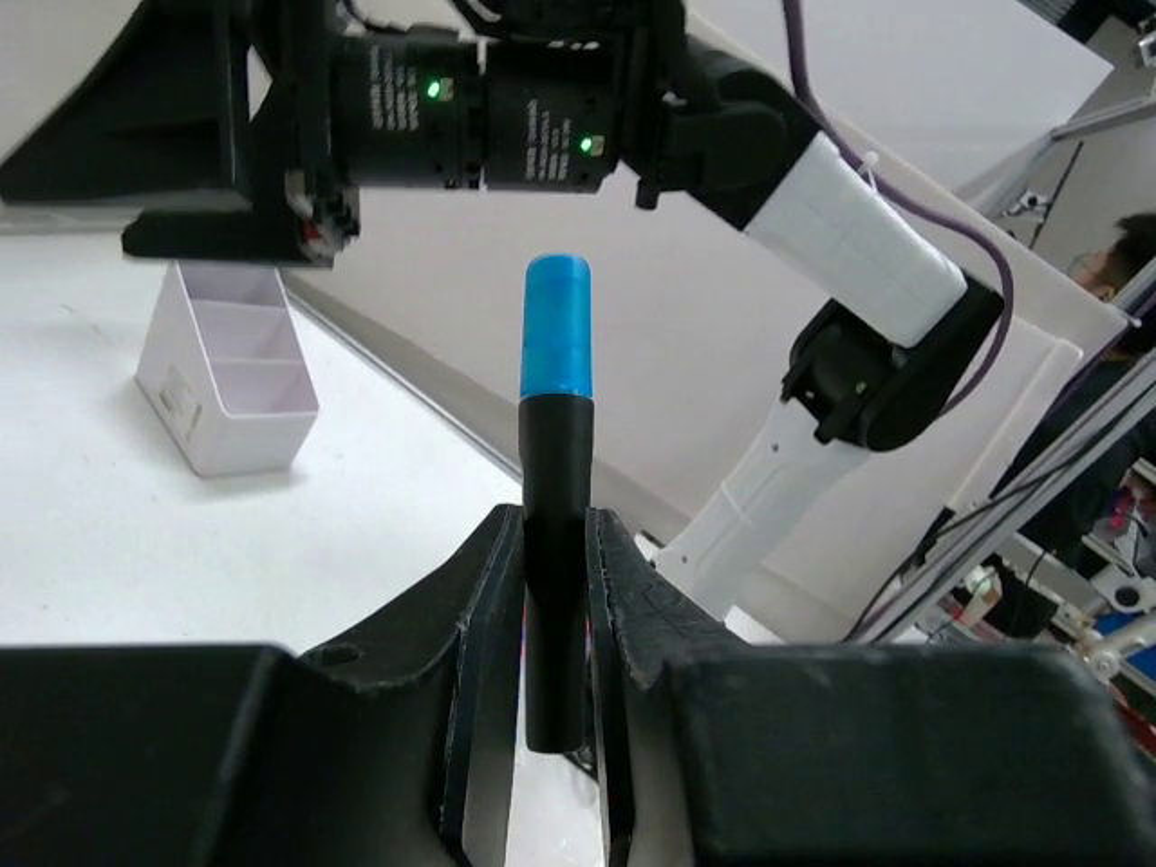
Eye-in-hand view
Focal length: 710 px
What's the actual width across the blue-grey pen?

1.3 centimetres

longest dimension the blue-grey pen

10.2 centimetres

